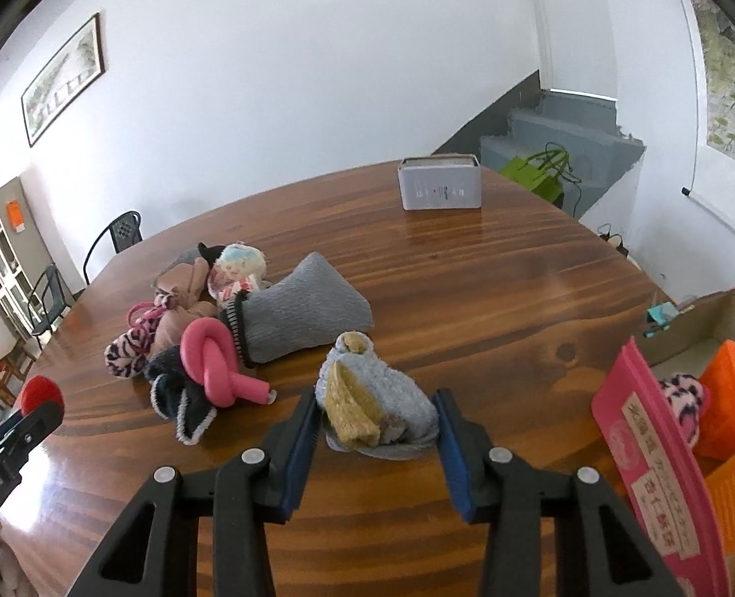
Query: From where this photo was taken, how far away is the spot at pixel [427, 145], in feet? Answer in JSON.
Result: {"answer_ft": 5.5}
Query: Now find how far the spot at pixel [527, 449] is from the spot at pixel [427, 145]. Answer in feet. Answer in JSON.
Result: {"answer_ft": 6.1}
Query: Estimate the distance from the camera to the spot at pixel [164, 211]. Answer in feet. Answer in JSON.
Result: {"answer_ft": 5.8}
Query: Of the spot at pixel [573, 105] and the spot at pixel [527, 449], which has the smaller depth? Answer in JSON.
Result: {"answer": "spot at pixel [527, 449]"}
